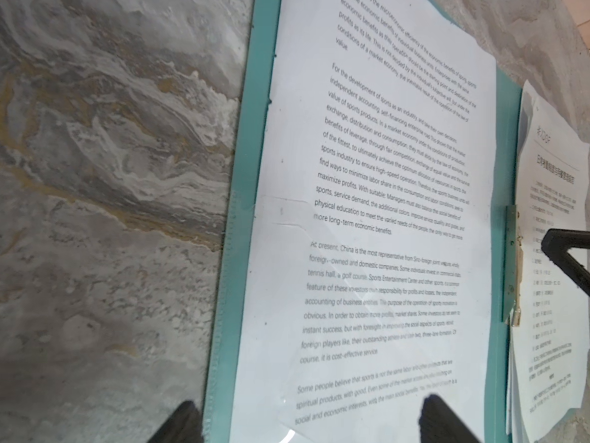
Straight-line distance, point (x=0, y=149) to point (x=147, y=31) in centimeters? Round it. Tell me briefly.
Straight line: 6 cm.
Tell me the distance from the camera to point (x=143, y=189). Use centimeters. Round it. Answer in a sentence.
It's about 12 cm away.
How much distance separates the camera from point (x=0, y=149) in centimeters? Round it. Tell me briefly.
10 cm, roughly.
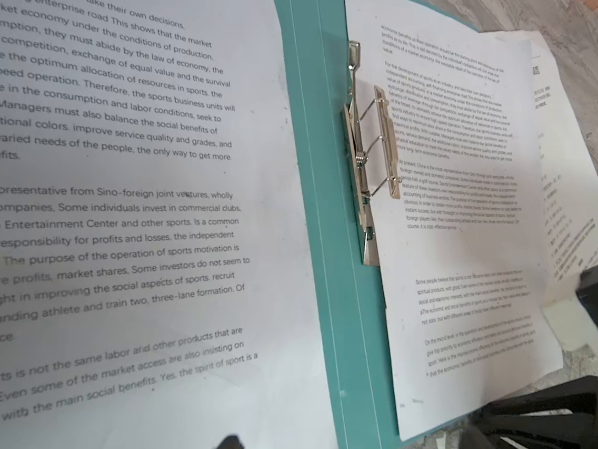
Straight-line distance, point (x=157, y=259) to point (x=394, y=123) in centimeters? Round it. Tell me briefly.
Straight line: 18 cm.
Tell me the distance from the camera to point (x=157, y=259). Use centimeters. Round it. Answer in a sentence.
It's about 17 cm away.
How much distance separates the camera from point (x=394, y=123) in centimeters? Round it. Tell me briefly.
25 cm, roughly.
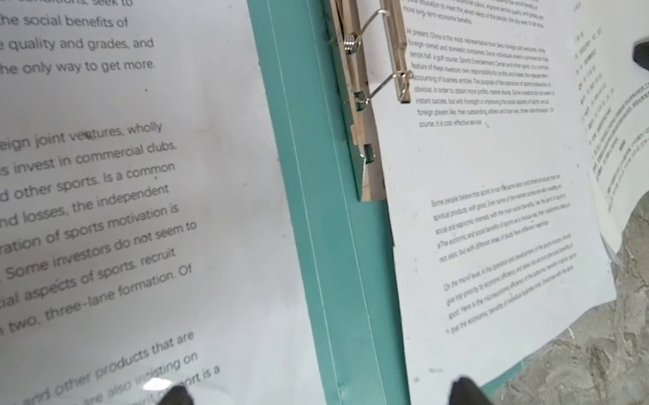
Straight-line distance, point (x=116, y=261) to point (x=388, y=296) in centimeters? Round it. Tell me briefly.
Straight line: 11 cm.
Tell me the distance from the camera to point (x=466, y=290). Use centimeters. Round it. Answer in a sentence.
It's about 22 cm away.
How much distance separates the camera from point (x=634, y=390) in centimeters? Round it. Tell me briefly.
35 cm, roughly.
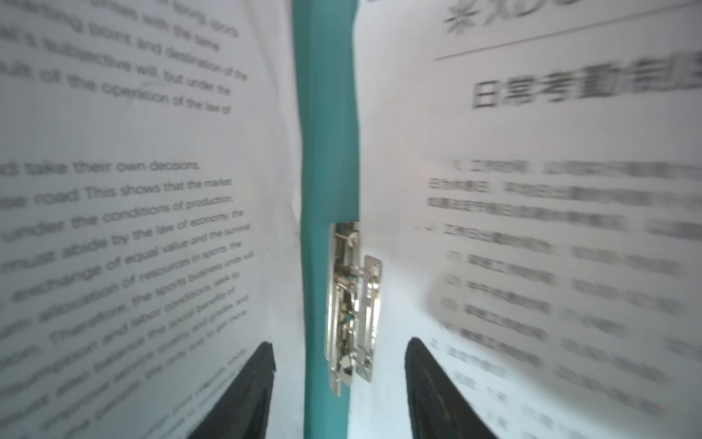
Straight-line distance, point (x=486, y=249) to point (x=540, y=170) in centimeters? Round it. Tell me briefly.
Straight line: 3 cm.
Tell me the distance from the camera to point (x=610, y=224). Use centimeters. Round it. Answer in a sentence.
It's about 7 cm away.
How much distance separates the camera from point (x=105, y=25) in centimeters? Round it. Tell me briefly.
7 cm, roughly.
